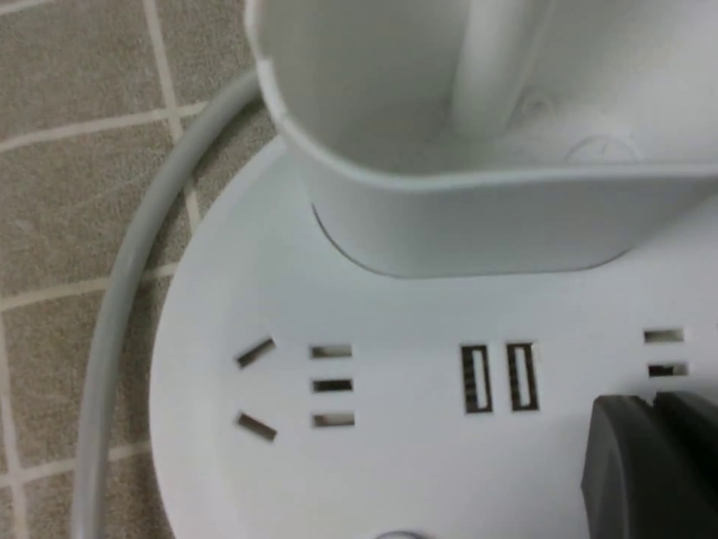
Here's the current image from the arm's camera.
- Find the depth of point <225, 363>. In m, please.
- 0.130 m
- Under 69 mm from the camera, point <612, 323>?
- no
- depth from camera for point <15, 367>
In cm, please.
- 15.8 cm
